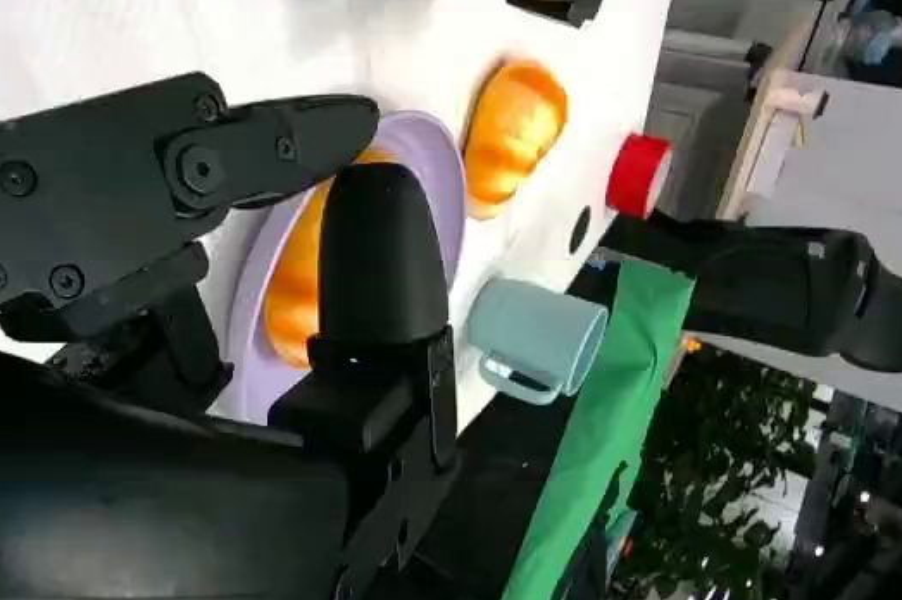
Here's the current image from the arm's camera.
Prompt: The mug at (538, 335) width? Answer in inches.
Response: 4.5 in.

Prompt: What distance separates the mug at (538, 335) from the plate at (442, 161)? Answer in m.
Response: 0.204 m.

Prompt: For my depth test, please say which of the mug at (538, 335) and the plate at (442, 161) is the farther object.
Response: The mug.

